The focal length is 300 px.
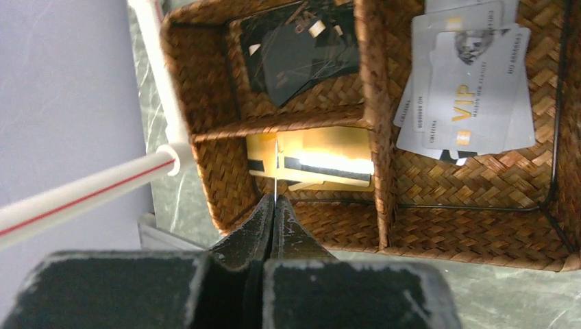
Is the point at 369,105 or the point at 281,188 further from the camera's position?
the point at 281,188

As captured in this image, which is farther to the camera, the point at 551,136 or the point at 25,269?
the point at 25,269

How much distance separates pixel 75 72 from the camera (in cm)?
32.2

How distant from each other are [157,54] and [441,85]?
0.27 meters

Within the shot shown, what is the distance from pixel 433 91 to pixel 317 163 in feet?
0.38

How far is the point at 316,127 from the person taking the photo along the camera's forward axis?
19.5cm

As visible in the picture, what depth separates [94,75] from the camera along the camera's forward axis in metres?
0.34

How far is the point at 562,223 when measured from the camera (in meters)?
0.19

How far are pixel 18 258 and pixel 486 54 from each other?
1.533 ft

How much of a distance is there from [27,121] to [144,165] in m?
0.13

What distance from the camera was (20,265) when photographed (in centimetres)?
31.0

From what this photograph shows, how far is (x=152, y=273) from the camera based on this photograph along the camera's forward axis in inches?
1.28

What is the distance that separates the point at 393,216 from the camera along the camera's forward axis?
0.24 metres

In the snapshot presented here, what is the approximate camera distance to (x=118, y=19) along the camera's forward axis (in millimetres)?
348

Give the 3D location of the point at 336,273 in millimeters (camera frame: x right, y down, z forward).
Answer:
(5, 12, 33)

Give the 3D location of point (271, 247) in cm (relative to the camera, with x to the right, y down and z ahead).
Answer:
(-0.5, 2.3, 8.4)

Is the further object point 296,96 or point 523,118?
point 296,96
